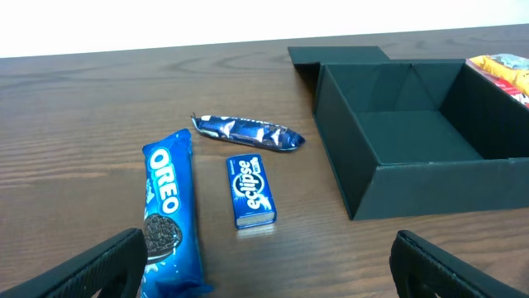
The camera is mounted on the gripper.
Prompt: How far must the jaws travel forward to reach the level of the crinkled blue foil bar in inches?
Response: 9.1 inches.

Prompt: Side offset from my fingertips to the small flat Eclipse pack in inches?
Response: Left by 0.6 inches.

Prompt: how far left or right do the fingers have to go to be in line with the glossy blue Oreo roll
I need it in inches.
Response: Left by 3.1 inches.

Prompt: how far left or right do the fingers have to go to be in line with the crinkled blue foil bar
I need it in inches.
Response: Left by 0.9 inches.

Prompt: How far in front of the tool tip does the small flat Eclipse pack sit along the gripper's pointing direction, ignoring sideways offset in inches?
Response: 5.8 inches.

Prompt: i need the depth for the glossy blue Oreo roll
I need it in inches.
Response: 8.6 inches.

